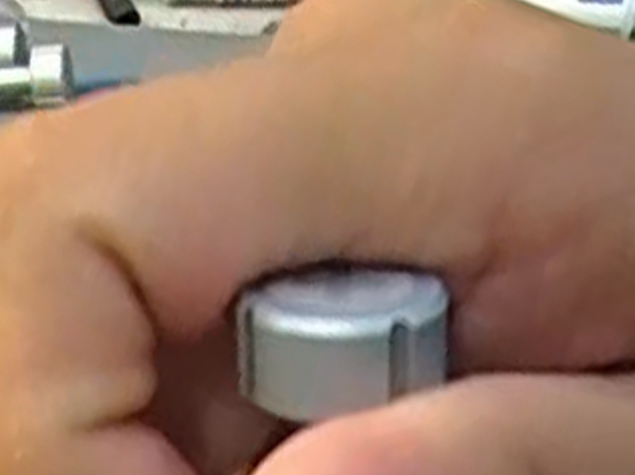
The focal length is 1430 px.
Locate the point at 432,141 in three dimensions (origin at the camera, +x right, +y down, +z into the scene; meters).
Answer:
(0.009, -0.008, 0.116)

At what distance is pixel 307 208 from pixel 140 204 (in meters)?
0.01

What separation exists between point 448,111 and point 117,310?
3.1 cm

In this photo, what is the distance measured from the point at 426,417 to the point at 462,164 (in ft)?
0.07

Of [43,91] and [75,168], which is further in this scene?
[43,91]

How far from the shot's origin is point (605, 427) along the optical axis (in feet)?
0.39

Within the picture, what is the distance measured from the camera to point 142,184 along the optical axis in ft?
0.36

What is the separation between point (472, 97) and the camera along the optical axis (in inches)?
4.58

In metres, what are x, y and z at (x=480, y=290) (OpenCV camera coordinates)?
(0.014, 0.004, 0.120)

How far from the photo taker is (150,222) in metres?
0.11

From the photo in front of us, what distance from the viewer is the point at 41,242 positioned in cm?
10.8

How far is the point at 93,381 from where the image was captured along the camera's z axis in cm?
11.0

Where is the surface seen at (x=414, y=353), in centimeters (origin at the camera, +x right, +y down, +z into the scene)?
(0.8, 0.9, 11.2)

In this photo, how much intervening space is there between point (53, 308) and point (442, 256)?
32 millimetres

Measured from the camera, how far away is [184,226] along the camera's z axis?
4.33 inches

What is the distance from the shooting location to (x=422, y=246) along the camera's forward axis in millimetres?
118

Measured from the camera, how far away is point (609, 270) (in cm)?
11.9

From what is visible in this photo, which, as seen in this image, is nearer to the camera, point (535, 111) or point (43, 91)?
point (535, 111)

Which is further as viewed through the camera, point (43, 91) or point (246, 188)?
point (43, 91)

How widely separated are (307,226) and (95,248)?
0.02m
